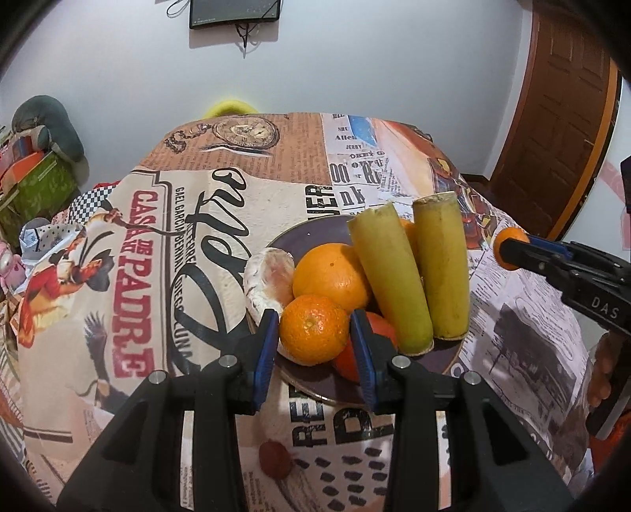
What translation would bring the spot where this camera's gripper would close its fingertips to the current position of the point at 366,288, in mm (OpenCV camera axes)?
(36, -11, 36)

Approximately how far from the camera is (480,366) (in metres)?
0.16

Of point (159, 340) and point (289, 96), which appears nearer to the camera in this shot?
point (159, 340)

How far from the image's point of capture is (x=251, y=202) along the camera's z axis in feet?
0.98

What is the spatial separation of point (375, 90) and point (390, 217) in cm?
133.4

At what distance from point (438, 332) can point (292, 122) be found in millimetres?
484

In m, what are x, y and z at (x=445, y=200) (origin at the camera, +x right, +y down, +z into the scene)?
(0.084, -0.035, 0.139)

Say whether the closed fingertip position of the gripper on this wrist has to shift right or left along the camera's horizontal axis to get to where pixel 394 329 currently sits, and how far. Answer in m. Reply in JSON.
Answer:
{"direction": "right", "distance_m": 0.053}

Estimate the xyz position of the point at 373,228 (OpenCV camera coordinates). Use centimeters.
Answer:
(3.4, -1.5, 14.2)

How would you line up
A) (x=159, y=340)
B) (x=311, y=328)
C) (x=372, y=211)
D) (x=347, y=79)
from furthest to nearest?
(x=347, y=79) > (x=159, y=340) > (x=372, y=211) > (x=311, y=328)

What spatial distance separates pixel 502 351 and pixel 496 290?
0.08 meters

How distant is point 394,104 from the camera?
1.18 meters

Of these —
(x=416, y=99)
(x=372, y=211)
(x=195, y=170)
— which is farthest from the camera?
(x=416, y=99)

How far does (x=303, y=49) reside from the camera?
854mm

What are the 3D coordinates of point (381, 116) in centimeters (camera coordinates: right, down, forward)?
(38.4, -80.7, 122.7)

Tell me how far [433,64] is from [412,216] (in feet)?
4.70

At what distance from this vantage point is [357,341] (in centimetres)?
9.8

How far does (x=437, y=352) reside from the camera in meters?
0.17

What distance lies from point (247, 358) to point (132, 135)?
1.37m

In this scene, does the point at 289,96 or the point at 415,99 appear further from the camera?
the point at 415,99

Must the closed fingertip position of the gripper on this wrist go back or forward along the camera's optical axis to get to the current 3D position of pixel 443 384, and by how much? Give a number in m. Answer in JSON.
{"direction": "back", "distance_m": 0.066}

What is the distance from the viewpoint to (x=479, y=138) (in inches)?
58.63

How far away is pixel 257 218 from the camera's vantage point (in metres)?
0.28

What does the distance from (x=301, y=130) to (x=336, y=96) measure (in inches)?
34.12

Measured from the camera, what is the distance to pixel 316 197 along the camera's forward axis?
33.4 cm

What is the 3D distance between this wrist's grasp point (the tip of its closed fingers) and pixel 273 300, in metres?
0.05

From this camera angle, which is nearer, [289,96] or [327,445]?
[327,445]
